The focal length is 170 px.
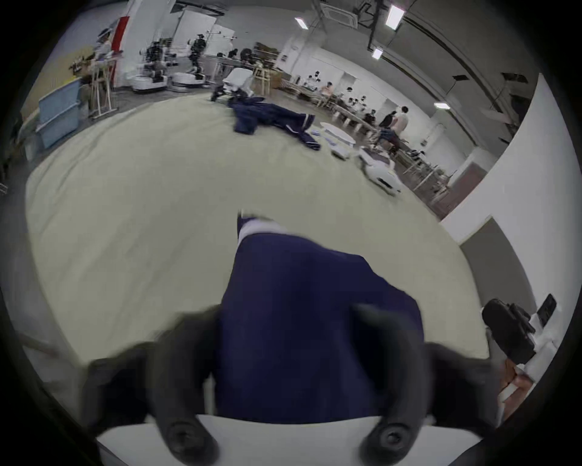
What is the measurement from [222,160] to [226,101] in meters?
0.523

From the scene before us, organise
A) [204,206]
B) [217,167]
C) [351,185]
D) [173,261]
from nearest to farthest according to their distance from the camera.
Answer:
[173,261] < [204,206] < [217,167] < [351,185]

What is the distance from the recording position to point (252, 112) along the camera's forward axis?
1.544ft

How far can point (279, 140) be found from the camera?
49.1 cm

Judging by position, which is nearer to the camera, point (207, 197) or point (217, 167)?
point (207, 197)

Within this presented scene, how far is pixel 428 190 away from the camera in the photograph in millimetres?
3847

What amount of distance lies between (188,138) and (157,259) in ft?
1.071

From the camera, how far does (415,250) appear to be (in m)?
0.442

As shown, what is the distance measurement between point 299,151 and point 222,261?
41.8 cm

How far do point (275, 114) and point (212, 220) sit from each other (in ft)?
1.654

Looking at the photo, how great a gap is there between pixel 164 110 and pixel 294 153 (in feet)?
1.621

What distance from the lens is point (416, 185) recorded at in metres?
3.843

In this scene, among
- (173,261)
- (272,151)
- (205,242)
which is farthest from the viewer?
(272,151)

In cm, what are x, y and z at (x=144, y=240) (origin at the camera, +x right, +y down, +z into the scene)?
(-19.2, 0.8, 17.3)

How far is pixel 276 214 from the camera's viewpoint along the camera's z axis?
0.962 ft

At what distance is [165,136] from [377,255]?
0.571 m

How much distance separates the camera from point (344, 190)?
0.451 m

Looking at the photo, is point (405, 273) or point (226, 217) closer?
point (226, 217)

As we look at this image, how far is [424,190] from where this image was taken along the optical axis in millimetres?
3895

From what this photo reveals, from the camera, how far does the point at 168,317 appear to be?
0.140 meters

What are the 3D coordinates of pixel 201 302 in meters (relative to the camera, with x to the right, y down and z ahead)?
(-0.100, 0.077, 0.166)

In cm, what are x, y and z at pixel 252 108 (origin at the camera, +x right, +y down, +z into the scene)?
(-13.4, -42.9, 48.3)
